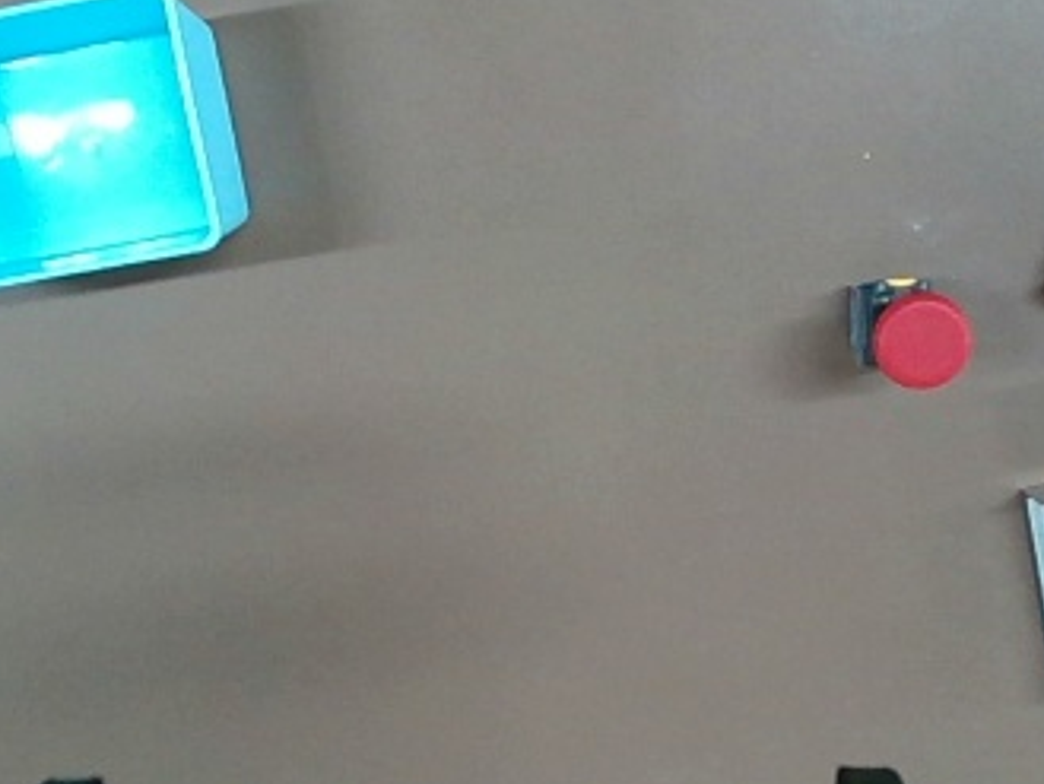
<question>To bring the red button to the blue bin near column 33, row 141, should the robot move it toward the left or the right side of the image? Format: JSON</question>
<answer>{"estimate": "left"}</answer>
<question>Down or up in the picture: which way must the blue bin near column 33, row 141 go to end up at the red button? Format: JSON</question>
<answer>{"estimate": "down"}</answer>
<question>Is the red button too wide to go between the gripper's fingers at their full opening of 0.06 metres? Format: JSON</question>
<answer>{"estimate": false}</answer>
